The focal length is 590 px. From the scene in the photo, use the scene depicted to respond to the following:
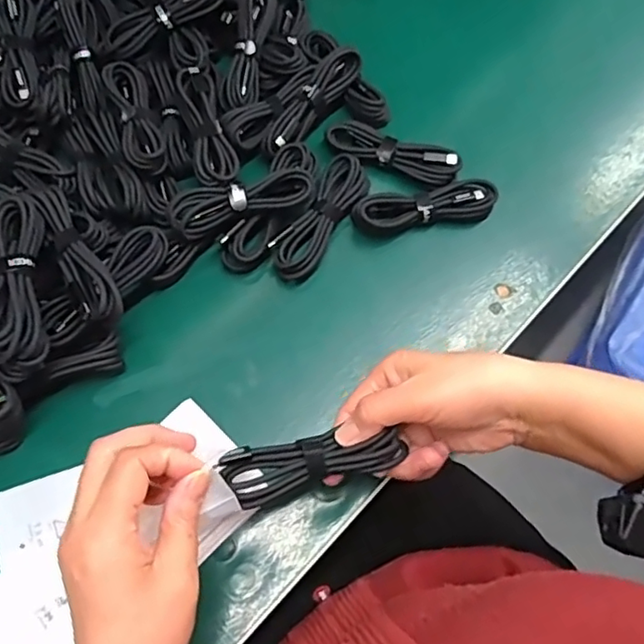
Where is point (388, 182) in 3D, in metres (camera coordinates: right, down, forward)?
(0.054, -0.114, 0.477)

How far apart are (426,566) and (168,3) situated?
463 mm

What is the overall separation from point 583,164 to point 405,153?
914mm

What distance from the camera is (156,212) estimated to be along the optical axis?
44.3cm

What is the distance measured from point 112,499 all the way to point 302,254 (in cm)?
22.3

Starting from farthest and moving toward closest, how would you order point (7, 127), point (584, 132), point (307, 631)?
point (584, 132) > point (7, 127) > point (307, 631)

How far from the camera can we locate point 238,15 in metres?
0.476

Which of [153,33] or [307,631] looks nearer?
[307,631]

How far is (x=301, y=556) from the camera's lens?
371 mm

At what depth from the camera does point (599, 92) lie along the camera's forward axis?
111.8 cm

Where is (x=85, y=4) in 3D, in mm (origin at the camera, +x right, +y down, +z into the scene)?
(-199, -267, 478)

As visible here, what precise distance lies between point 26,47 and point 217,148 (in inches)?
7.26

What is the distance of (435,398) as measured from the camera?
0.329 meters

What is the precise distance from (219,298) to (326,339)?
89 millimetres

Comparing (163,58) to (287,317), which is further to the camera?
(163,58)

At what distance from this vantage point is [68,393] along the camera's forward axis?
40.7 cm

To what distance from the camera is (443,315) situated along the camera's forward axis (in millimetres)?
443

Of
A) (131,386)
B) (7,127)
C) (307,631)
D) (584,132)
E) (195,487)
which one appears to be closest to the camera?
(195,487)

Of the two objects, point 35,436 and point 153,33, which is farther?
point 153,33

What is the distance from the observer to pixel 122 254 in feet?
1.331

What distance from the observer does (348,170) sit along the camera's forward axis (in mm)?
461

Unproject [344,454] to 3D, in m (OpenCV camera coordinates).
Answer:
(0.013, 0.076, 0.340)

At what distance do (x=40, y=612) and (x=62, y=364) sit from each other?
0.146m
